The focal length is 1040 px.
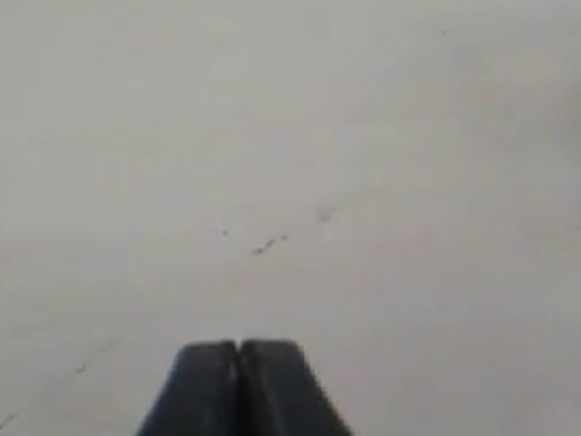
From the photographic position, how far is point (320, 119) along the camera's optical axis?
431 mm

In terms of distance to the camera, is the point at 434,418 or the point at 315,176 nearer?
the point at 434,418

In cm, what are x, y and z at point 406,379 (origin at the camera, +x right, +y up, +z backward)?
(3.5, -4.9, -32.4)

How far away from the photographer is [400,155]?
40.8cm

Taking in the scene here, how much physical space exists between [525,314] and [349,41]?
0.180 meters

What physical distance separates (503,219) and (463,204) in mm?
16

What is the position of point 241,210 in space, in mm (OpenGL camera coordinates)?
(-18, 3, -394)

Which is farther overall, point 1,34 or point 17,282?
point 1,34

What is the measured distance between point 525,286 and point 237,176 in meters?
0.121

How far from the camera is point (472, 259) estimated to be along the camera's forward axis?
361 millimetres

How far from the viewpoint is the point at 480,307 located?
0.343m

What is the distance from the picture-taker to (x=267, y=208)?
15.50 inches

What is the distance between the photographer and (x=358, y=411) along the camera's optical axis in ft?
1.043

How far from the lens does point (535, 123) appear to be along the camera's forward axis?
1.351ft

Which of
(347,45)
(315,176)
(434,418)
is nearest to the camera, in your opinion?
(434,418)

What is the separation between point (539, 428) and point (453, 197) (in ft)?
0.340

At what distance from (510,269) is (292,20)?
192 millimetres

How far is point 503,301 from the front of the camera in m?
0.345

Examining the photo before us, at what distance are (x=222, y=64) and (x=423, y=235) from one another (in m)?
0.147

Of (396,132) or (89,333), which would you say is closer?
(89,333)

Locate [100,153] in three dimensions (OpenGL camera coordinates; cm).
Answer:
(-7.9, 2.7, -42.9)

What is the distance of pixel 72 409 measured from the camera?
328mm

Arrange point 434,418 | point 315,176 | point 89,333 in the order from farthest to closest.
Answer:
point 315,176 > point 89,333 > point 434,418
